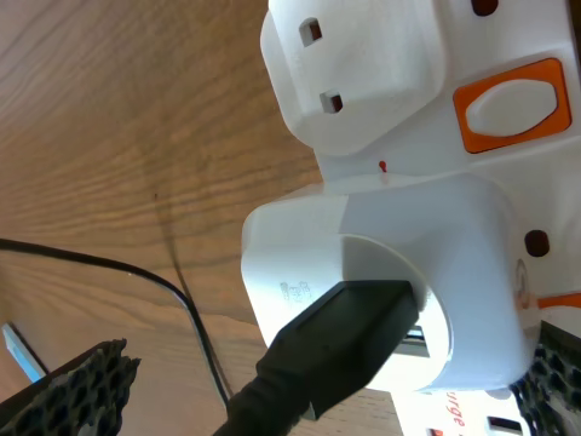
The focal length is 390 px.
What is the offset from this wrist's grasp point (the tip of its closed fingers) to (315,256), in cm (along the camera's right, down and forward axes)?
(0.2, -2.6, -1.2)

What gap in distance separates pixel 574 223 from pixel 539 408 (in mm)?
40

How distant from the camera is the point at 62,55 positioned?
8.99 inches

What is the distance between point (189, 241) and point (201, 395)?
125 mm

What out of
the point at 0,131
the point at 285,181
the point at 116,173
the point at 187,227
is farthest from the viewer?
the point at 0,131

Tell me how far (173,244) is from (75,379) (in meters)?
0.154

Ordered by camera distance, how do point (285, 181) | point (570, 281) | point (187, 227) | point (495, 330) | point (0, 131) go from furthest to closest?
1. point (0, 131)
2. point (187, 227)
3. point (285, 181)
4. point (570, 281)
5. point (495, 330)

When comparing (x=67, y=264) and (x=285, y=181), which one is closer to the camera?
(x=285, y=181)

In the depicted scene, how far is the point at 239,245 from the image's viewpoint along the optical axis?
19.1cm

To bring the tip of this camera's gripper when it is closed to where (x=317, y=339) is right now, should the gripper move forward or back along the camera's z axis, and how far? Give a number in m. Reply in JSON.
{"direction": "back", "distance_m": 0.036}

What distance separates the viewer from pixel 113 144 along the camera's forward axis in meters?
0.229

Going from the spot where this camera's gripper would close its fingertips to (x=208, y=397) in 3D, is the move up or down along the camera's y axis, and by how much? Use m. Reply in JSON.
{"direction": "down", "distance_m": 0.088}

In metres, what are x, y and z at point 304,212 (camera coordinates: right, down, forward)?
(0.003, -0.001, 0.089)

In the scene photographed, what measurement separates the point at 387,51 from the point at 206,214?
0.133 metres

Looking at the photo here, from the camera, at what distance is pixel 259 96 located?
0.500 feet

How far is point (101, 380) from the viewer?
84 mm

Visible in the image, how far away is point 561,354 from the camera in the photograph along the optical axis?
0.072 metres

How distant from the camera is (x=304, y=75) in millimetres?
104

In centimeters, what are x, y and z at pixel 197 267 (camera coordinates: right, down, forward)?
(-5.1, 2.7, 22.0)

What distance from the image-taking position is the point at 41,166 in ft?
0.987

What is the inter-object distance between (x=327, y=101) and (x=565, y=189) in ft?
0.196

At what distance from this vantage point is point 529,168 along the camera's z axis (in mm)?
84

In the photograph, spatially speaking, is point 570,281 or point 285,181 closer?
point 570,281

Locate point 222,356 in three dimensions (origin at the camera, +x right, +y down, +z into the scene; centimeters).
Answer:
(-4.1, 8.4, 23.9)

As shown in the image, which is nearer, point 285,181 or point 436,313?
point 436,313

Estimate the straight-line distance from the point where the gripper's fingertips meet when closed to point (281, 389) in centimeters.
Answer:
4.5
